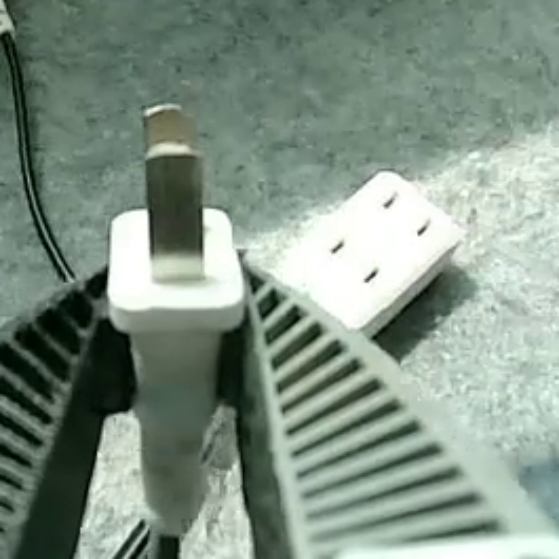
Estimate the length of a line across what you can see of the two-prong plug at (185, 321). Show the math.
Actual size ≈ 1.5 cm
Opposite edges: (112, 321), (239, 321)
Apparent size = 239 − 112 = 127 px
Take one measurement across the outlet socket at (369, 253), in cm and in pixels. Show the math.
Actual size ≈ 3.1 cm
Opposite edges: (330, 214), (412, 296)
Apparent size = √((412 − 330)² + (296 − 214)²) = 116 px
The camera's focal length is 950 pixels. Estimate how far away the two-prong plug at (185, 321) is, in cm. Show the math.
Depth = focal length × actual size / apparent size = 950 × 1.5 / 127 = 11.2 cm
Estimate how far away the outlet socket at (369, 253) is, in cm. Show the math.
Depth = focal length × actual size / apparent size = 950 × 3.1 / 116 = 25.4 cm
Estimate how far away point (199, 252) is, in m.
0.113
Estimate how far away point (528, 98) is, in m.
0.322
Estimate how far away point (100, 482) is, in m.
0.234
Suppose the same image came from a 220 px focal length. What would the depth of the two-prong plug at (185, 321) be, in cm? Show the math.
Depth = focal length × actual size / apparent size = 220 × 1.5 / 127 = 2.6 cm
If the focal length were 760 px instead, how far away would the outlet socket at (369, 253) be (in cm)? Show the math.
Depth = focal length × actual size / apparent size = 760 × 3.1 / 116 = 20.3 cm
